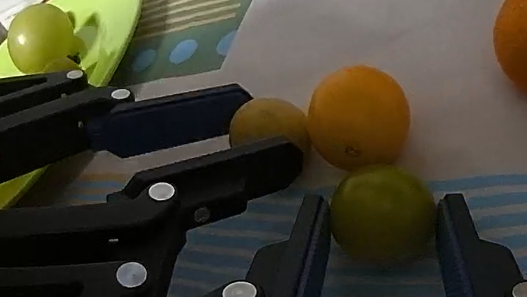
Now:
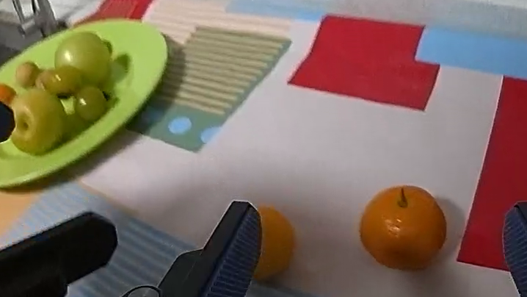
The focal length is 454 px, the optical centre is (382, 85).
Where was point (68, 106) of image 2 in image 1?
hidden
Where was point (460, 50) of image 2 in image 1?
out of view
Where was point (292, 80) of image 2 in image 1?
out of view
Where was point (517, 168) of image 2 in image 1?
out of view
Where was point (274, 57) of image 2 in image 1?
out of view
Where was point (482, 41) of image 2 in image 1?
out of view
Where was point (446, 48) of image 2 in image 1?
out of view
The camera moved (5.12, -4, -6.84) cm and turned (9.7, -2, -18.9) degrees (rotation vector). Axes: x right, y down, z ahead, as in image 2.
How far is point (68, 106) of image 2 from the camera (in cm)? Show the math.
Same point in image 1: hidden, so can't triangulate
Depth ≈ 30.2 cm
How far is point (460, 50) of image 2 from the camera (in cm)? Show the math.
Same point in image 1: out of view, so can't triangulate
Depth ≈ 33.6 cm
